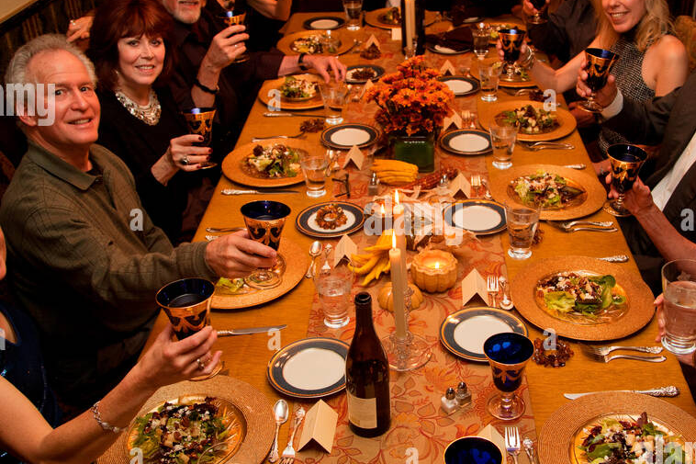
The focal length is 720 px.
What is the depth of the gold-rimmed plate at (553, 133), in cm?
301.8
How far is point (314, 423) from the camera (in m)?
1.55
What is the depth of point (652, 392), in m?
1.65
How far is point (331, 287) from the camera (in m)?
1.95
